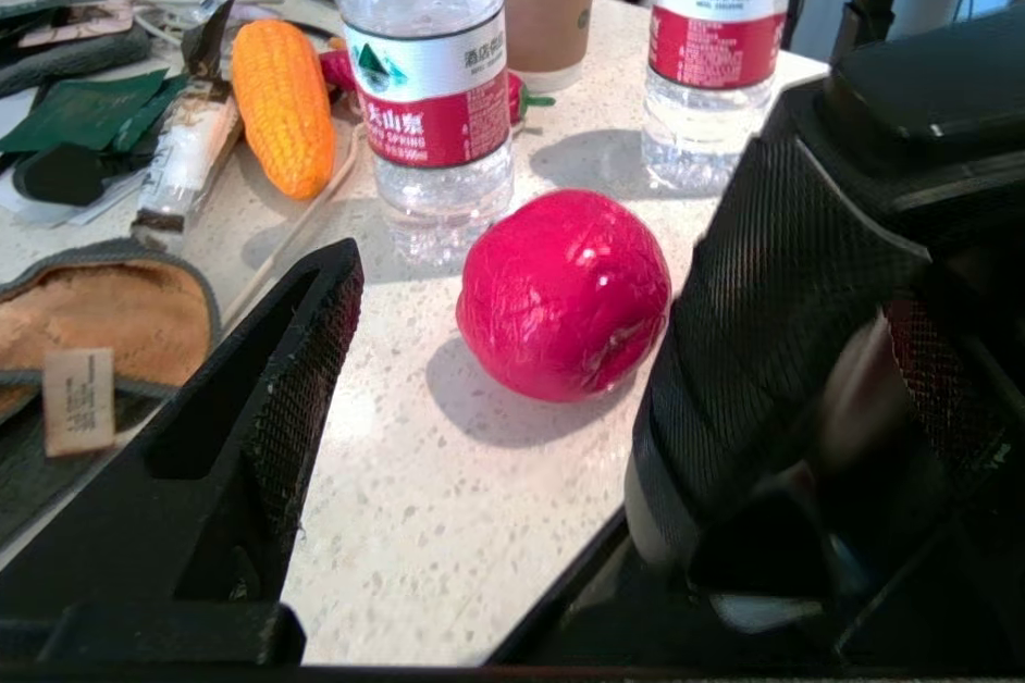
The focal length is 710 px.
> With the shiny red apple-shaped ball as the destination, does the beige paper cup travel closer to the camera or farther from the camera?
Closer
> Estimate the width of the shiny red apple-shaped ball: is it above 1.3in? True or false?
True
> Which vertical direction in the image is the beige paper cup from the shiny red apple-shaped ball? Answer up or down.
Up
